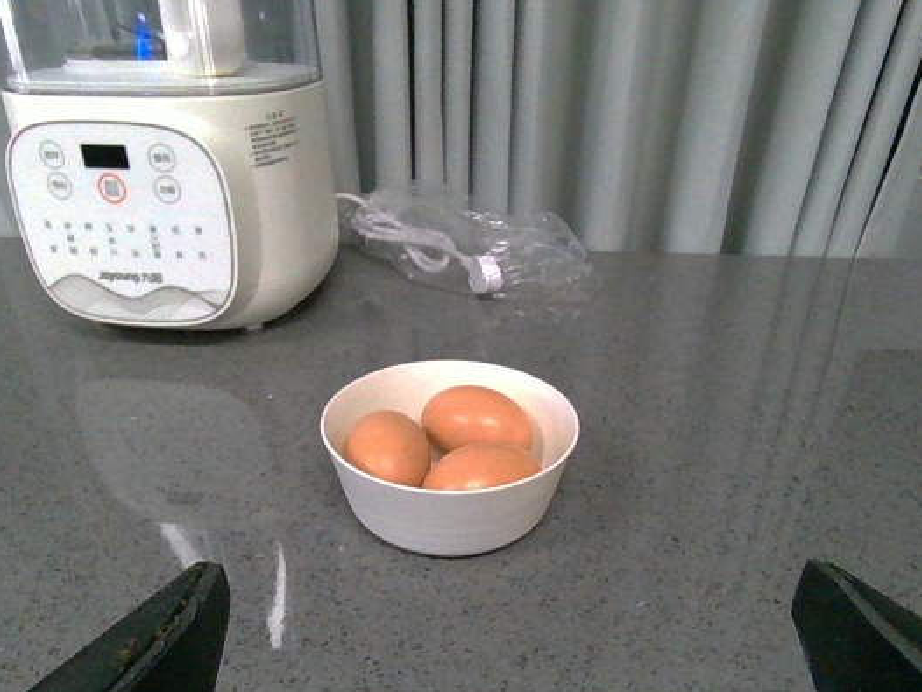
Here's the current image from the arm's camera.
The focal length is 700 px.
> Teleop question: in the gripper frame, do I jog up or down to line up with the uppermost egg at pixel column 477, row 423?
Down
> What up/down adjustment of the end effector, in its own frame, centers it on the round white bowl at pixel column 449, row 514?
Down 104 millimetres
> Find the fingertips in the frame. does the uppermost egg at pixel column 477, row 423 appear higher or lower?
Higher
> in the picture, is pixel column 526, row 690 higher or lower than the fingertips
Lower
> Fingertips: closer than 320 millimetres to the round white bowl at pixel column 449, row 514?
Yes
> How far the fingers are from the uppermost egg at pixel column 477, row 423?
246 millimetres
